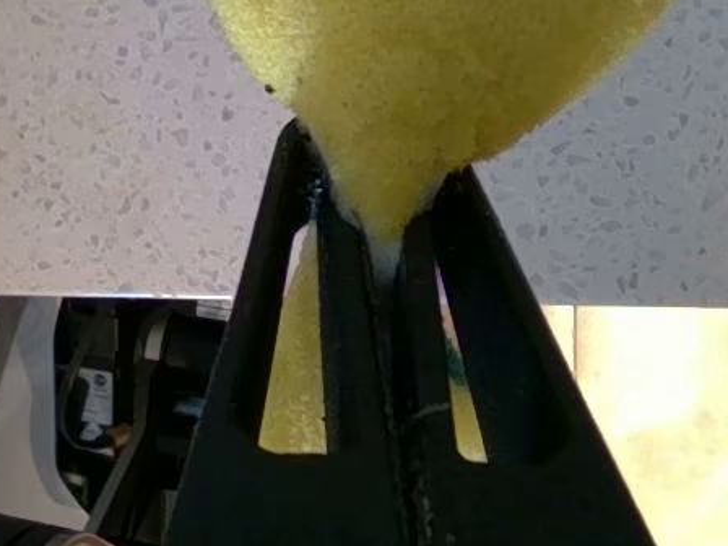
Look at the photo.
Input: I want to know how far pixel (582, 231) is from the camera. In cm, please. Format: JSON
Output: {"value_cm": 28.6}
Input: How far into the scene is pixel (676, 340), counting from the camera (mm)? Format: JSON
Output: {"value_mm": 1264}
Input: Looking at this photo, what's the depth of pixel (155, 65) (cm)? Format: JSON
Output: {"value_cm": 29.2}
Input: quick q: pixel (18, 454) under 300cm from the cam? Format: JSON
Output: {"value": true}
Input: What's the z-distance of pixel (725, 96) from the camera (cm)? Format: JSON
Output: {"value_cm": 26.9}
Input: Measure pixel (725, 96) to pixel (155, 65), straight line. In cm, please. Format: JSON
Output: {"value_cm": 15.3}
